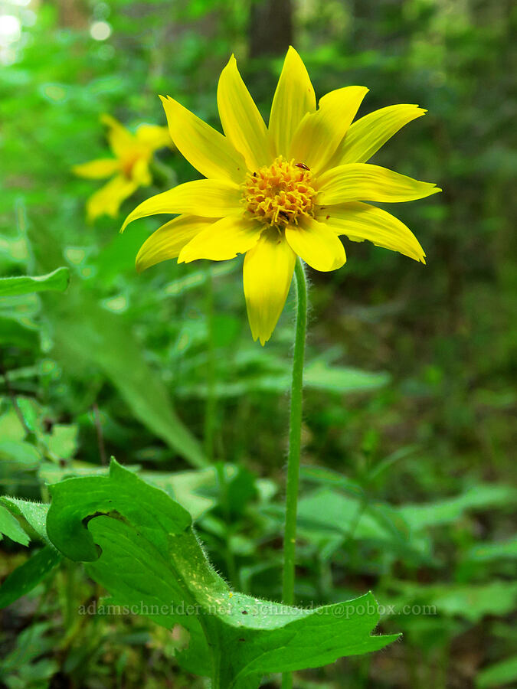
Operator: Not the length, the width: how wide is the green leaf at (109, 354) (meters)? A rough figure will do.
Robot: Close to 0.02 m.
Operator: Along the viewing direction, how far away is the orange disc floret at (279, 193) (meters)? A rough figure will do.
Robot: Around 0.16 m.
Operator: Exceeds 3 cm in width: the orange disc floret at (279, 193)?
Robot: No
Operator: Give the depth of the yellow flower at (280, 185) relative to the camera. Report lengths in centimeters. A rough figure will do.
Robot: The depth is 16 cm.
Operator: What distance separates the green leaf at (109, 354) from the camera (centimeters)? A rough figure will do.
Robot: Its depth is about 24 cm.
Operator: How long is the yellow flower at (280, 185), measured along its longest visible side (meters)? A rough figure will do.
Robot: Estimated 0.07 m.
